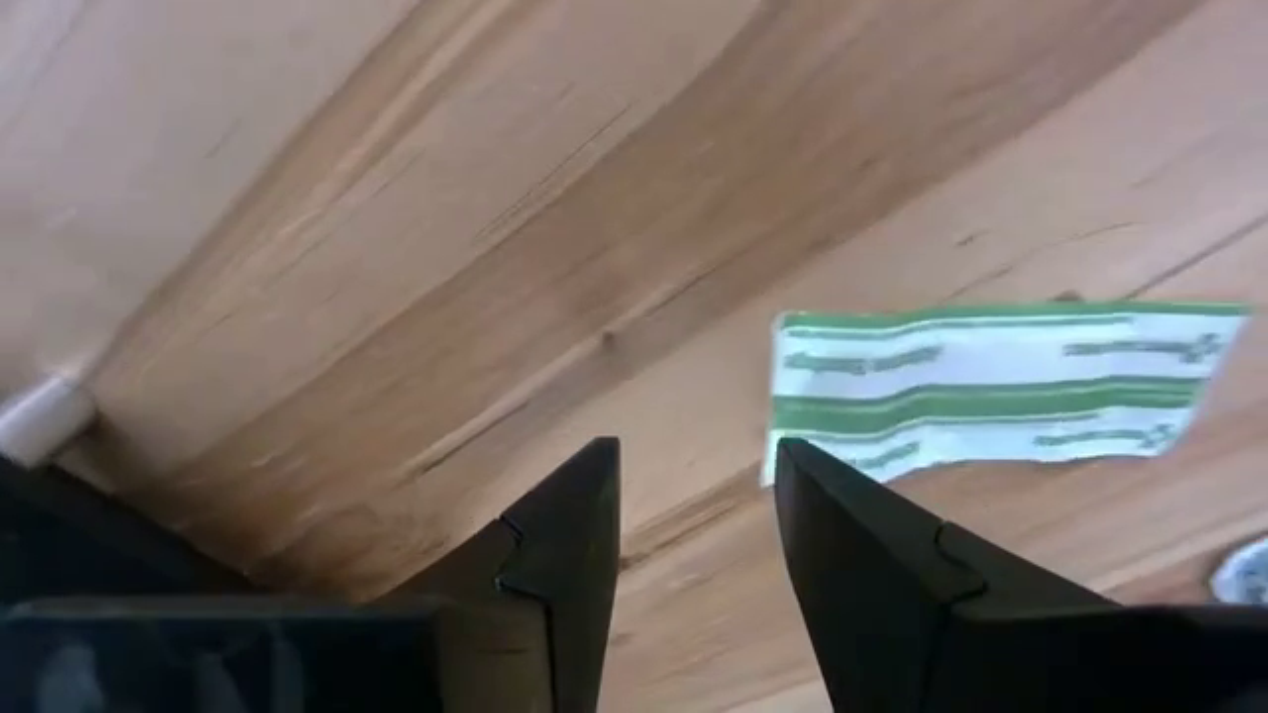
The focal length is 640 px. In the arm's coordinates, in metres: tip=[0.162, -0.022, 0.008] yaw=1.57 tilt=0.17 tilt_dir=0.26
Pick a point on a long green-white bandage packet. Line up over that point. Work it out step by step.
Long green-white bandage packet: pixel (1051, 383)
Going straight down, the gripper lands at: (686, 416)
Error right in the image ≈ 0.071 m
Error up in the image ≈ 0.005 m
Image right, in the arm's axes = (cos(yaw), sin(yaw)) = (cos(1.57), sin(1.57)) = (0.001, 1.000)
Image up, in the arm's axes = (-sin(yaw), cos(yaw)) = (-1.000, 0.001)
Move = error right × image right + error up × image up = 0.071 × (0.001, 1.000) + 0.005 × (-1.000, 0.001) = (-0.005, 0.071) m
New position = tip + move = (0.162, -0.022) + (-0.005, 0.071) = (0.157, 0.049) m
Length of the move = √((-0.005)² + 0.071²) = 0.071 m
Lined up before the move (within 0.02 m)? 0.071 ≥ 0.02, so no
